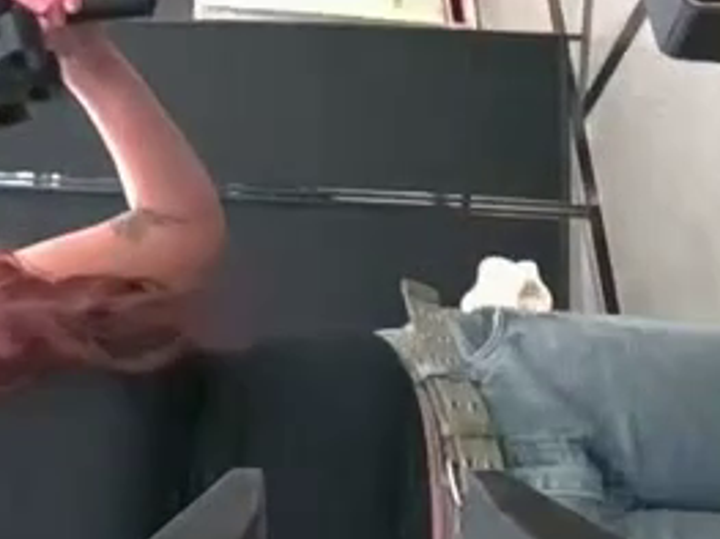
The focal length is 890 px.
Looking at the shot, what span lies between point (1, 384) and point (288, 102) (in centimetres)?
191.2

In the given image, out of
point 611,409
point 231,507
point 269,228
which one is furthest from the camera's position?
point 269,228

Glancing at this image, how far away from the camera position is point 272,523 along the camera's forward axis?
563 millimetres

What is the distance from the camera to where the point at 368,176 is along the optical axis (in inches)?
93.06

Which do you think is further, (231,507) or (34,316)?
(34,316)

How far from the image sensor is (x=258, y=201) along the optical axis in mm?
2334

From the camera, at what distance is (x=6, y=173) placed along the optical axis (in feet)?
7.829

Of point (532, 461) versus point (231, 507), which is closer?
point (231, 507)

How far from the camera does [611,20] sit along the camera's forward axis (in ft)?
7.698

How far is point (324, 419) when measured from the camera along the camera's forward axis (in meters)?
0.607

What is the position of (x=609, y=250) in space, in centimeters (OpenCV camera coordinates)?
(60.5, -4.2, 223.7)

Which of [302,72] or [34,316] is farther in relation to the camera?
[302,72]

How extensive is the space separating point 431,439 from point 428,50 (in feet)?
6.584

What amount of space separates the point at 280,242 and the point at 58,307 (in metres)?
1.684

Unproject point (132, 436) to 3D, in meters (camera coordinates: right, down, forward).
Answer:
(-0.151, 0.111, 0.568)

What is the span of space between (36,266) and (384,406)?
28.1 centimetres

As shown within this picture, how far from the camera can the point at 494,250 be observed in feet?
7.602

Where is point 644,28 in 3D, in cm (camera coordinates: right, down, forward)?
(65.6, -55.5, 217.6)

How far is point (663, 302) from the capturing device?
1959 millimetres

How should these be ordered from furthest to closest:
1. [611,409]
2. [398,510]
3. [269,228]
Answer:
[269,228], [611,409], [398,510]

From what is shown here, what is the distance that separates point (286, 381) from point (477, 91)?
6.362 ft

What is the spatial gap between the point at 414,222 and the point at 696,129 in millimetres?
713

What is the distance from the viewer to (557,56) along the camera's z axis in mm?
2489
